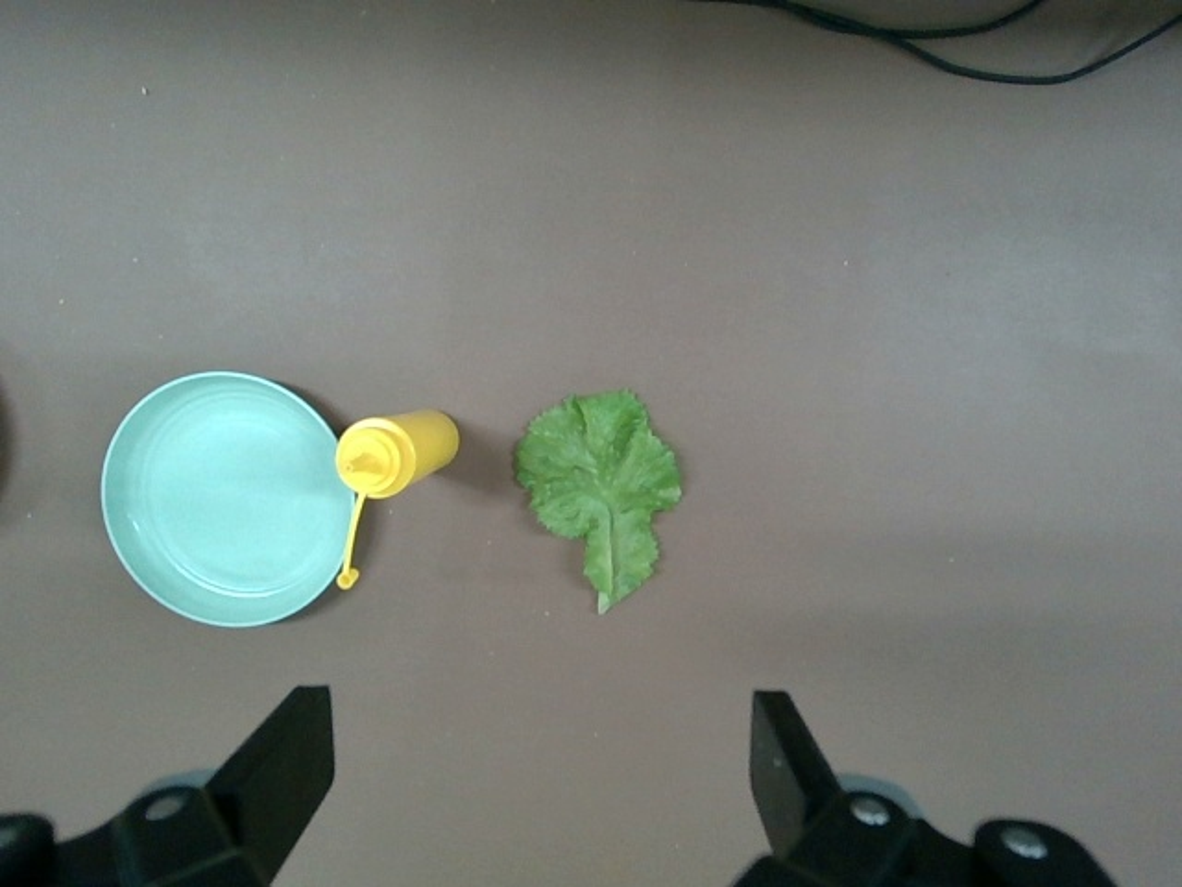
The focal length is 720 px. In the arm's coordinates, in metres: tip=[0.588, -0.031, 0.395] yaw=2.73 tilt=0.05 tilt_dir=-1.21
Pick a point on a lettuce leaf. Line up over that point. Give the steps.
Lettuce leaf: at (599, 472)
Spot straight below the gripper: (595, 484)
Offset right in the picture: about 0.003 m
Offset up in the picture: about 0.010 m
Picture right, in the arm's axes = (cos(yaw), sin(yaw)) = (cos(2.73), sin(2.73)) = (-0.916, 0.400)
Picture up, in the arm's axes = (-sin(yaw), cos(yaw)) = (-0.400, -0.916)
Move = offset right * picture right + offset up * picture up = 0.003 * (-0.916, 0.400) + 0.010 * (-0.400, -0.916) = (-0.007, -0.008) m
New position = tip + move = (0.588, -0.031) + (-0.007, -0.008) = (0.581, -0.039) m
Length of the move = sqrt((-0.007)^2 + (-0.008)^2) = 0.011 m
Lined up already (within 0.02 m)? 0.011 < 0.02, so yes
